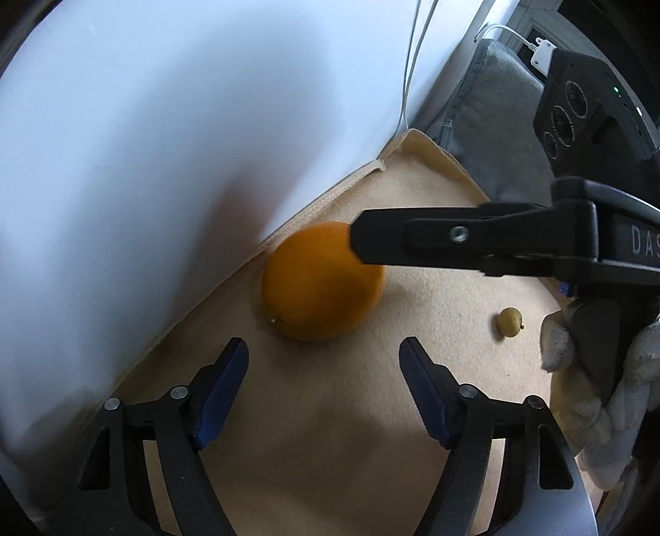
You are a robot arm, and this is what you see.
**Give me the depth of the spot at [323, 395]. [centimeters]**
16cm

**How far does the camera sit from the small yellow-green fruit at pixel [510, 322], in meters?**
0.20m

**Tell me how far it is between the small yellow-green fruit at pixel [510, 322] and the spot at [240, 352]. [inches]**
10in

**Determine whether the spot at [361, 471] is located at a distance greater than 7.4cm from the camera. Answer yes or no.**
yes

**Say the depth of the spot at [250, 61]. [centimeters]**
6cm

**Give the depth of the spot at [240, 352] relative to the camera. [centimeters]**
10cm

